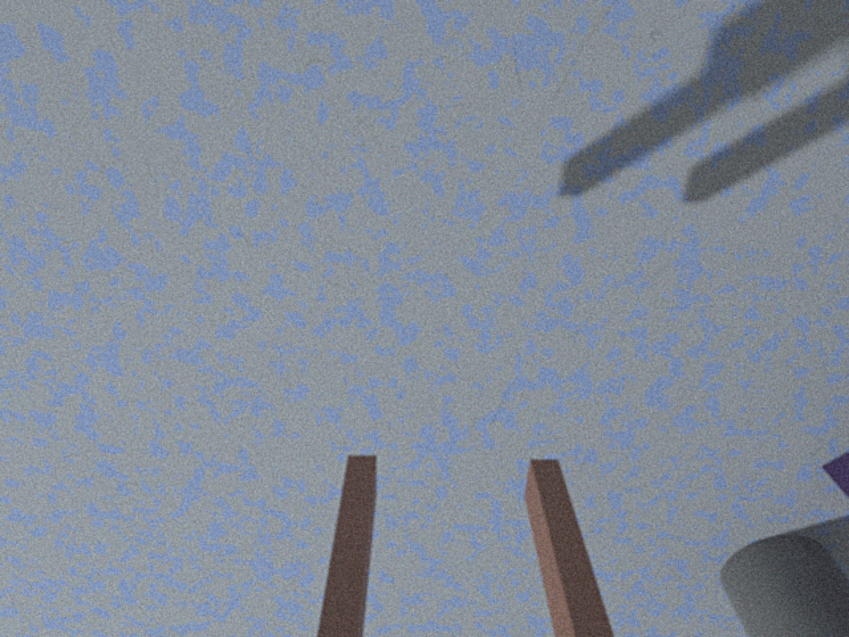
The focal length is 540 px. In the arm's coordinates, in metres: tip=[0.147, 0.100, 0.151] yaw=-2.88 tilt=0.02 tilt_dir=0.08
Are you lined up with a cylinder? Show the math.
Cylinder: at (787, 588)
Spot straight below the gripper: (445, 297)
Error right in the image ≈ 0.166 m
Error up in the image ≈ -0.130 m
Image right, in the arm's axes = (cos(yaw), sin(yaw)) = (cos(-2.88), sin(-2.88)) = (-0.966, -0.259)
Image up, in the arm's axes = (-sin(yaw), cos(yaw)) = (0.259, -0.966)
Move = error right · image right + error up · image up = 0.166 · (-0.966, -0.259) + (-0.130) · (0.259, -0.966) = (-0.194, 0.083) m
Goal = tip + move = (0.147, 0.100) + (-0.194, 0.083) = (-0.047, 0.183) m
Length of the move = √((-0.194)² + 0.083²) = 0.211 m
Lined up (within 0.02 m)? 0.211 ≥ 0.02, so no
